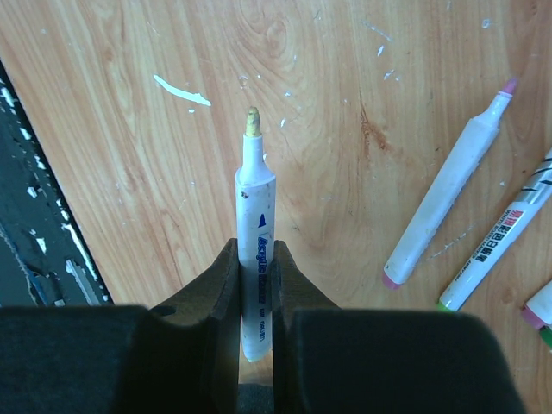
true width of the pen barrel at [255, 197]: 0.4 inches
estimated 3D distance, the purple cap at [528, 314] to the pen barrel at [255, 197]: 6.3 inches
